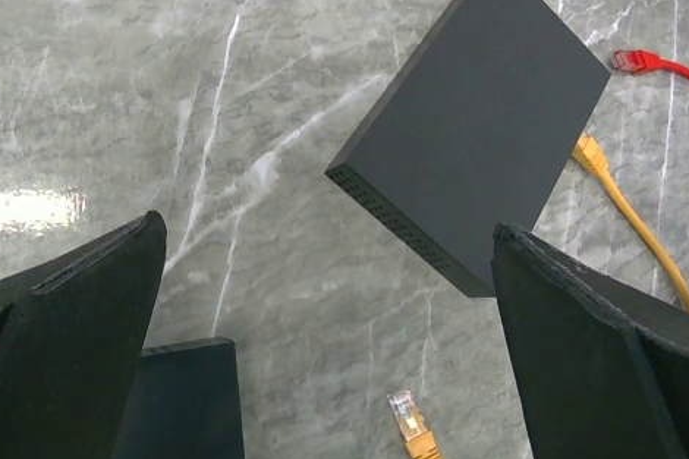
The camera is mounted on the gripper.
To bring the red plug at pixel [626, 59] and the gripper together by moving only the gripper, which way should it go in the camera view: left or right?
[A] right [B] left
A
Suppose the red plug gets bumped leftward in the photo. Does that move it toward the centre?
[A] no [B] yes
B
